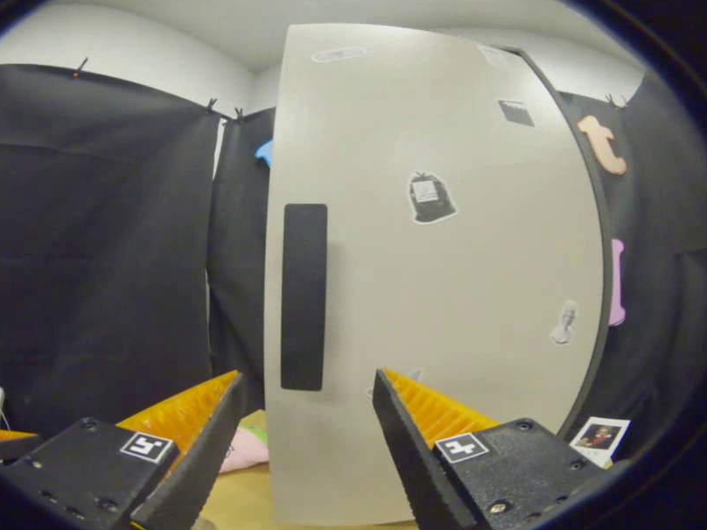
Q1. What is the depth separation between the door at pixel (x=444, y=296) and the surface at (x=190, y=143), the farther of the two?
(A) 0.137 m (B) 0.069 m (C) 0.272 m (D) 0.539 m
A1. D

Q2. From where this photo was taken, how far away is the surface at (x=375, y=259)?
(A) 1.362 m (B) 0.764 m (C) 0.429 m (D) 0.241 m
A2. D

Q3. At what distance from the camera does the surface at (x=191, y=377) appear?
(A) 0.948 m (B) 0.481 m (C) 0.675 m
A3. C

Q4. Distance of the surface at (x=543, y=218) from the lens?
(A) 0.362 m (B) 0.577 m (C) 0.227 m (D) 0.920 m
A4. C

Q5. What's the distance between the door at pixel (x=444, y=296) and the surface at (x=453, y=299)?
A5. 0.009 m

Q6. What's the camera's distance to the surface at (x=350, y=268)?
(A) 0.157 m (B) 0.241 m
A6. B

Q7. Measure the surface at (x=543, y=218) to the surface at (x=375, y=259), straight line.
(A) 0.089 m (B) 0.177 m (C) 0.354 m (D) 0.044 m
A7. B

